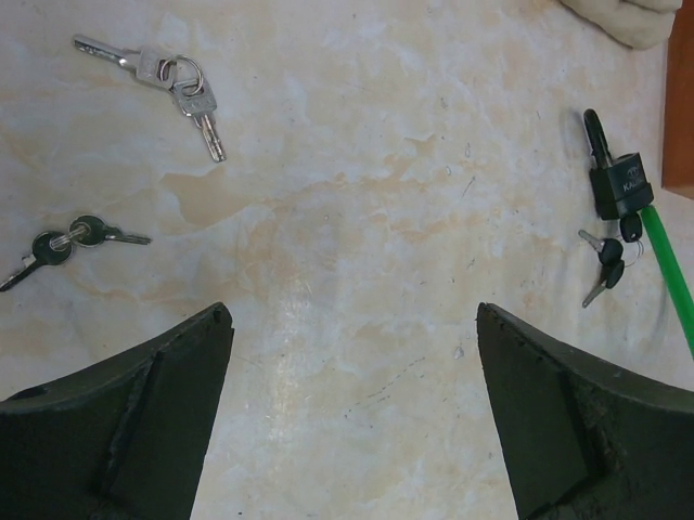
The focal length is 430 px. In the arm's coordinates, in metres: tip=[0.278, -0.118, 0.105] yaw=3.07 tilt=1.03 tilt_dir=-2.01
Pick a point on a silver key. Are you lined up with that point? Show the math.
Silver key: pixel (100, 232)
Where the gripper would land if lowered straight down: (269, 305)
Error right in the picture ≈ -0.081 m
Error up in the picture ≈ 0.034 m
Picture right, in the arm's axes = (cos(yaw), sin(yaw)) = (cos(3.07), sin(3.07)) = (-0.997, 0.072)
Picture up, in the arm's axes = (-sin(yaw), cos(yaw)) = (-0.072, -0.997)
Move = error right × picture right + error up × picture up = -0.081 × (-0.997, 0.072) + 0.034 × (-0.072, -0.997) = (0.078, -0.040) m
Target = tip + move = (0.278, -0.118) + (0.078, -0.040) = (0.356, -0.158) m
Length of the move = √(0.078² + (-0.040)²) = 0.088 m
Lined up (within 0.02 m)? 0.088 ≥ 0.02, so no
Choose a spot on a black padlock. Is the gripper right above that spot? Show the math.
Black padlock: pixel (622, 192)
Where the gripper would land if lowered straight down: (269, 305)
Error right in the picture ≈ 0.310 m
Error up in the picture ≈ 0.092 m
Picture right, in the arm's axes = (cos(yaw), sin(yaw)) = (cos(3.07), sin(3.07)) = (-0.997, 0.072)
Picture up, in the arm's axes = (-sin(yaw), cos(yaw)) = (-0.072, -0.997)
Move = error right × picture right + error up × picture up = 0.310 × (-0.997, 0.072) + 0.092 × (-0.072, -0.997) = (-0.316, -0.069) m
Target = tip + move = (0.278, -0.118) + (-0.316, -0.069) = (-0.038, -0.187) m
Length of the move = √((-0.316)² + (-0.069)²) = 0.323 m
Lined up (within 0.02 m)? 0.323 ≥ 0.02, so no
